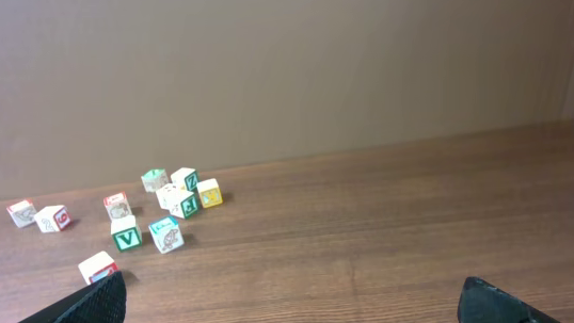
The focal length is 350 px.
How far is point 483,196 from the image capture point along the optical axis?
1.425ft

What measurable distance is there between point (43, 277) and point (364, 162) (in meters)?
0.47

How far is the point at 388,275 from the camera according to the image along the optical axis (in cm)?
33.8

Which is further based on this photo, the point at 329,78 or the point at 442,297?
the point at 329,78

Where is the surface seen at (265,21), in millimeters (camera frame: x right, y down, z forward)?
(-33, -214, 532)

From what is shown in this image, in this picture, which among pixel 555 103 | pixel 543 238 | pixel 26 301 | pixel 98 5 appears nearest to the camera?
pixel 543 238

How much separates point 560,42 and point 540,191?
29.7 centimetres

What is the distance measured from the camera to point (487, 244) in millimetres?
357

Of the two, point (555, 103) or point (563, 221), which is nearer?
point (563, 221)

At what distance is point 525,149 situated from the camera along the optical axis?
0.53 m

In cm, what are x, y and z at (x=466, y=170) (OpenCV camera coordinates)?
(26.4, 1.3, 50.1)

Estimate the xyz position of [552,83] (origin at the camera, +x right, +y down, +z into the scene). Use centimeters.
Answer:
(45.6, -13.4, 58.4)

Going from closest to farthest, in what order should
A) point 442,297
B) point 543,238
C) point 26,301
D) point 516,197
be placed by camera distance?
point 442,297, point 543,238, point 26,301, point 516,197

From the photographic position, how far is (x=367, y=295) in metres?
0.32

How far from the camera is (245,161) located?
0.63 m

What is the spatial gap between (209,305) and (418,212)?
0.27m

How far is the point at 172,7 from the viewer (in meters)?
0.52

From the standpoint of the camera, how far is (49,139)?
0.60 m

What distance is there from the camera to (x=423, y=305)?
30.1 cm

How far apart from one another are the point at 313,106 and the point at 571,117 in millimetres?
468

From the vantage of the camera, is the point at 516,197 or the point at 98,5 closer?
the point at 516,197

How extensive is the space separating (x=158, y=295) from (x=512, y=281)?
0.34m
